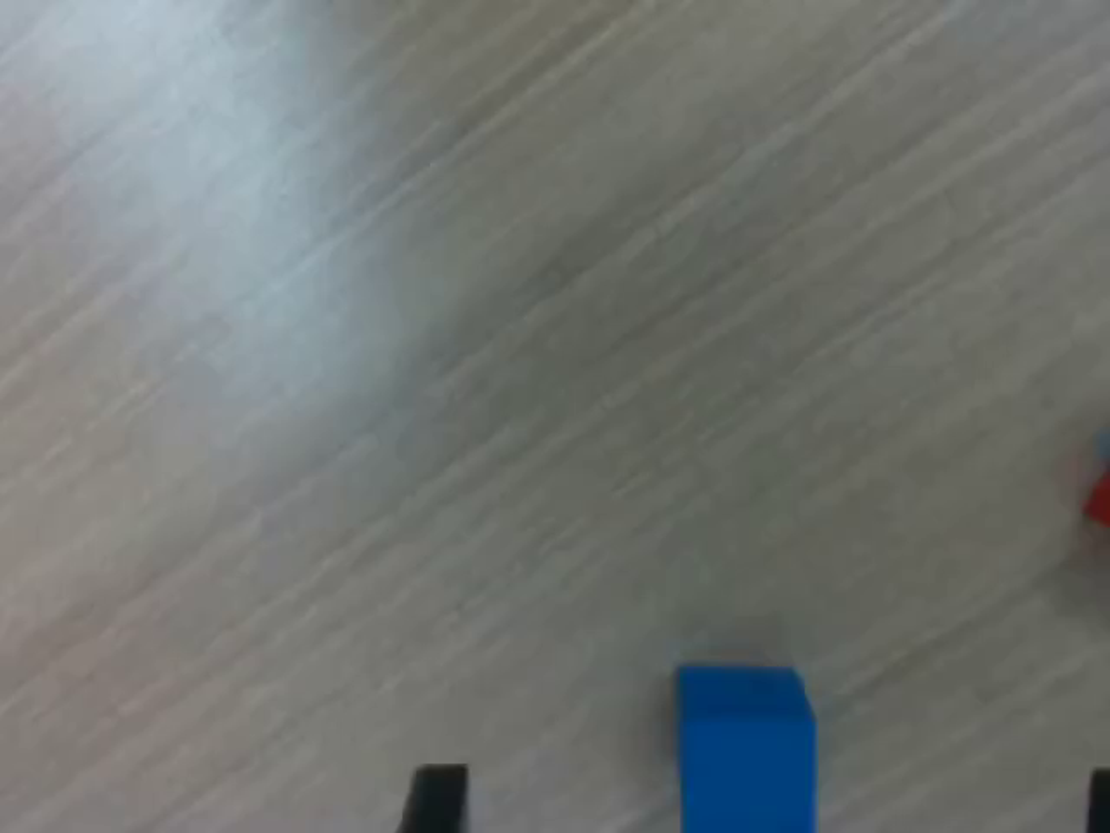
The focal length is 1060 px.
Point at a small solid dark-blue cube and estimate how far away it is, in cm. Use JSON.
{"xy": [746, 719], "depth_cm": 20.7}
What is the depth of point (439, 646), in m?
0.24
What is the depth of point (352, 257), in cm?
22.6
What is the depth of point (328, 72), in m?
0.22
